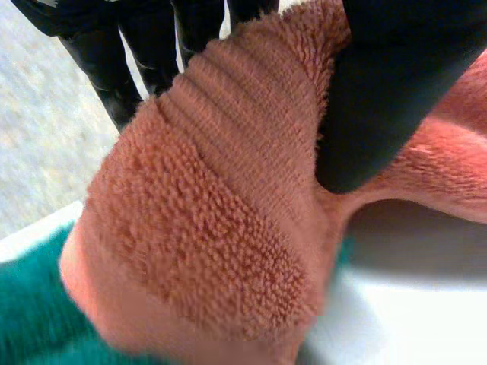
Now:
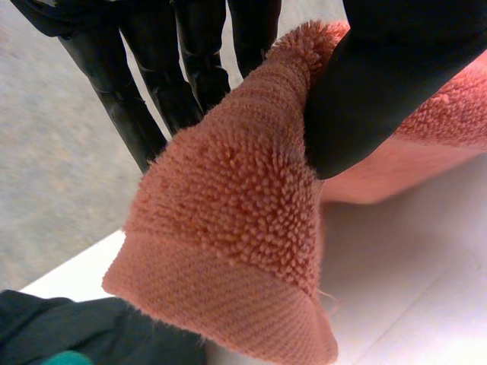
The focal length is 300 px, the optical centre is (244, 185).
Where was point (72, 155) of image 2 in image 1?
[22, 103]
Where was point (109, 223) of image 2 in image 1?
[68, 191]
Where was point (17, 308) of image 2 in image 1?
out of view
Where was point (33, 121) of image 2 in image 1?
out of view
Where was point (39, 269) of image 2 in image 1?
out of view
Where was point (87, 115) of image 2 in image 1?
[42, 55]
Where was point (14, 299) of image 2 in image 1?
out of view
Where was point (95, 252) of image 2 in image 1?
[47, 223]
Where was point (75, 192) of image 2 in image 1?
[26, 150]
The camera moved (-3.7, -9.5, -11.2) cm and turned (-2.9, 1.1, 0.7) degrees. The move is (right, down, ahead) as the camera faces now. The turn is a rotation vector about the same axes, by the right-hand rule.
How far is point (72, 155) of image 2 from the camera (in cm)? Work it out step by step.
Match in image 1: (22, 103)
Lens distortion: small
Without the rotation = (22, 103) rotated by (2.9, -1.1, -0.7) degrees = (8, 88)
Parallax in y = 88 - 155 = -67 px
Pixels from centre = 88 - 185 = -97 px
Depth = (focal length * move down - pixels from centre * move ahead) / parallax = (300 * (-9.5) - (-97) * (-11.2)) / (-67) = (-2850 - 1086.4) / (-67) = -3936.4 / (-67) = 58.8 cm
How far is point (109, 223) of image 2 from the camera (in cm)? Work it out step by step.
Match in image 1: (68, 191)
Lens distortion: small
Without the rotation = (68, 191) rotated by (2.9, -1.1, -0.7) degrees = (60, 178)
Parallax in x = 60 - 109 = -49 px
Pixels from centre = 60 - 244 = -184 px
Depth = (focal length * move right - pixels from centre * move ahead) / parallax = (300 * (-3.7) - (-184) * (-11.2)) / (-49) = (-1110 - 2060.8) / (-49) = -3170.8 / (-49) = 64.7 cm
